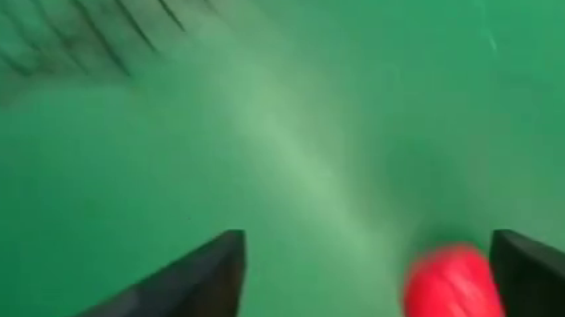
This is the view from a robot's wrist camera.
measured depth of the red tomato located at x=455, y=299 = 10.3 in.
spatial distance the spot at pixel x=60, y=164 to the red tomato located at x=455, y=299 = 12.3 in.
the spot at pixel x=151, y=177 z-depth = 13.7 in.
the spot at pixel x=125, y=3 z-depth = 13.3 in.
the spot at pixel x=265, y=67 depth (from camera) = 12.6 in.
closer: the spot at pixel x=60, y=164 or the spot at pixel x=269, y=43 = The spot at pixel x=269, y=43.
farther from lens, the spot at pixel x=332, y=16 or the spot at pixel x=28, y=177 = The spot at pixel x=28, y=177.
